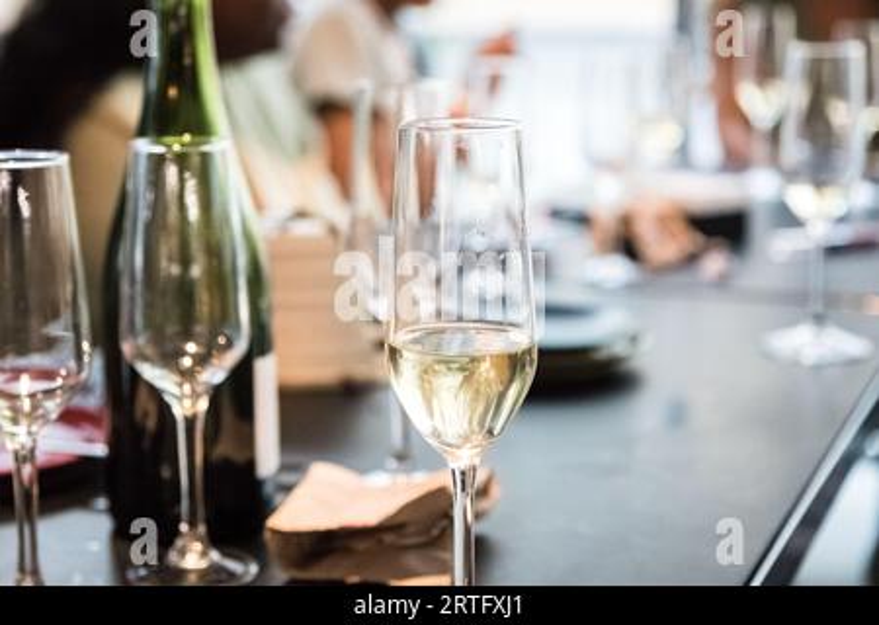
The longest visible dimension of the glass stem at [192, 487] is 8 cm.
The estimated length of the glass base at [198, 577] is 6 cm.
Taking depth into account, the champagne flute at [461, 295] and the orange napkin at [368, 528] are 19 cm apart.
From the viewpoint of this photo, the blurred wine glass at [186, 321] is 113 cm away.
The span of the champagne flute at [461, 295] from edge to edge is 6 cm.
